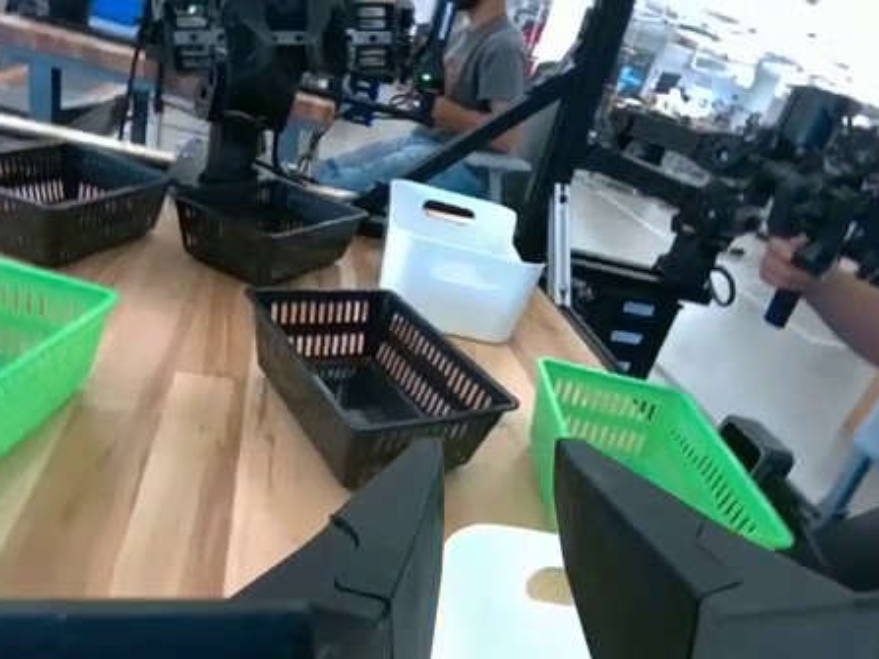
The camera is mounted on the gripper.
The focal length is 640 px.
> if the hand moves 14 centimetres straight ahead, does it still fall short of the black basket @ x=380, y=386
yep
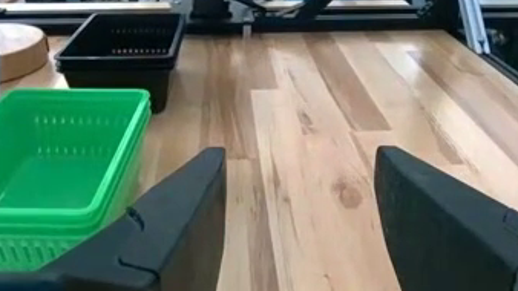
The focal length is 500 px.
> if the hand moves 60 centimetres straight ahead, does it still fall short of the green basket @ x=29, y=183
nope
